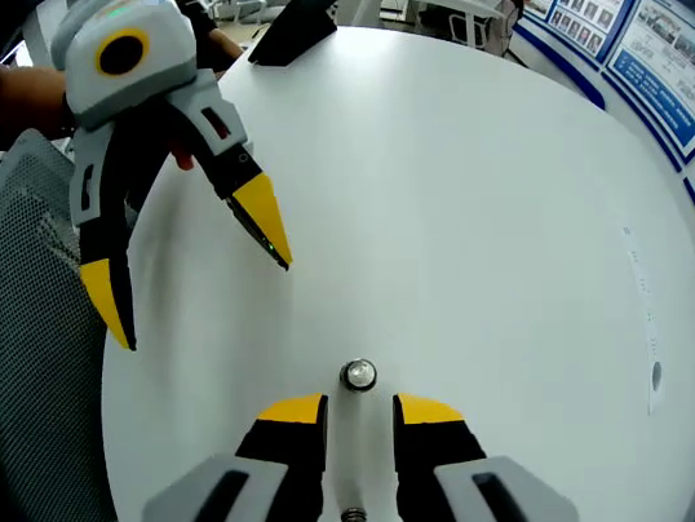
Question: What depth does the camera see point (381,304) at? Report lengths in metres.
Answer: Measured from the camera, point (381,304) is 0.180 m away.

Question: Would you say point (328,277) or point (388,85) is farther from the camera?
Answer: Between point (328,277) and point (388,85), the more distant from the lens is point (388,85).

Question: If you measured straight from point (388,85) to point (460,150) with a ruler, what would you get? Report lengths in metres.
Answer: Point (388,85) and point (460,150) are 0.140 m apart.

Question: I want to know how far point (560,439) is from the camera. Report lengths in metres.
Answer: Point (560,439) sits 0.133 m from the camera.

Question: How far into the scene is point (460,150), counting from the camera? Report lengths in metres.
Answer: The distance between the camera and point (460,150) comes out to 0.251 m.

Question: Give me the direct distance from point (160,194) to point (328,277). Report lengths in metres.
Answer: Measured point to point, point (160,194) and point (328,277) are 0.187 m apart.

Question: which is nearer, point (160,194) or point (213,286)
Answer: Between point (160,194) and point (213,286), the one more in the foreground is point (213,286).

